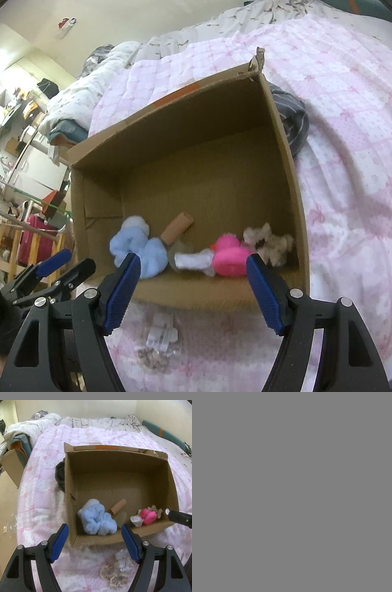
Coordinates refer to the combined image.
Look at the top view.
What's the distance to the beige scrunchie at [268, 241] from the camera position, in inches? Around 7.1in.
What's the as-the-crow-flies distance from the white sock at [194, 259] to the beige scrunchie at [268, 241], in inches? Around 3.3in.
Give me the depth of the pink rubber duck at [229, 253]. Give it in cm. Around 17.3cm.
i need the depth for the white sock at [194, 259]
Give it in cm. Around 19.9cm.
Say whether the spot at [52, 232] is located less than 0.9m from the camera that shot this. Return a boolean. False
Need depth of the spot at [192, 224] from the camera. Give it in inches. Around 9.6in.
